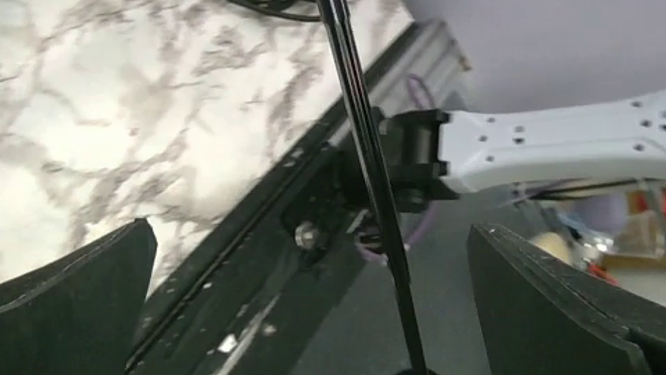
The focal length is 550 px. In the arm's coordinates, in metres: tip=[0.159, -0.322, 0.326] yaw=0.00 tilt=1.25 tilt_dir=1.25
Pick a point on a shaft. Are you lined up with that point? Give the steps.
Shaft: at (361, 107)
Where the gripper would land if it went straight down: (19, 278)
Offset right in the picture ≈ 0.014 m
Offset up in the picture ≈ 0.040 m
Picture right, in the arm's axes = (cos(yaw), sin(yaw)) = (cos(0.00), sin(0.00)) = (1.000, 0.000)
Picture up, in the arm's axes = (-sin(yaw), cos(yaw)) = (0.000, 1.000)
Move = offset right × picture right + offset up × picture up = 0.014 × (1.000, 0.000) + 0.040 × (0.000, 1.000) = (0.014, 0.040) m
Goal = tip + move = (0.159, -0.322) + (0.014, 0.040) = (0.173, -0.282) m
Length of the move = √(0.014² + 0.040²) = 0.042 m
Lined up (within 0.02 m)? 0.042 ≥ 0.02, so no
